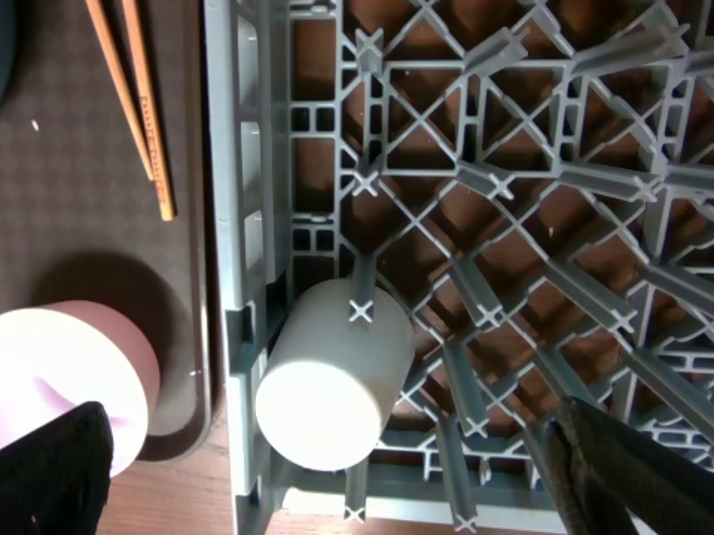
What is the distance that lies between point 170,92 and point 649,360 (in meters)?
0.312

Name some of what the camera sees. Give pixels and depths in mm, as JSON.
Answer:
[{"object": "bowl", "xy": [51, 378], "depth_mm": 316}, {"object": "cup", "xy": [326, 378], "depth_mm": 209}, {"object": "rack pegs", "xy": [589, 294], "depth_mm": 244}, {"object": "chopsticks", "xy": [152, 112], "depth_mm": 267}]

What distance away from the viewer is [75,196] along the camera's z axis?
291mm

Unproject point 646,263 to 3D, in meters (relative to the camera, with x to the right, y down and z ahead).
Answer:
(0.159, -0.002, 0.277)

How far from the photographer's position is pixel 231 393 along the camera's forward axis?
213mm

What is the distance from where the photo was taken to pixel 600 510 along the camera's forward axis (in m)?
0.077

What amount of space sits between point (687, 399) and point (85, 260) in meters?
0.355

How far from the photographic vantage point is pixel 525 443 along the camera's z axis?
30.2 cm

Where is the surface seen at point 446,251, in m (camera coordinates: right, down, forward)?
(0.051, -0.009, 0.280)

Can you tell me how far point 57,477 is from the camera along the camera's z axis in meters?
0.074

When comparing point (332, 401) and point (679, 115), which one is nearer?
point (332, 401)

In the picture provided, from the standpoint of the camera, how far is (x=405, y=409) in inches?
12.43

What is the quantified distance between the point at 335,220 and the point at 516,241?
10.6cm

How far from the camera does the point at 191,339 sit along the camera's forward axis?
0.313 meters

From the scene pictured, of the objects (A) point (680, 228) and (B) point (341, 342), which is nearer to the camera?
(B) point (341, 342)

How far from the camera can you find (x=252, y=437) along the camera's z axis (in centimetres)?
22.6

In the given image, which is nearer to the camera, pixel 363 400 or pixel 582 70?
pixel 363 400

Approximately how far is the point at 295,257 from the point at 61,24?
190 mm
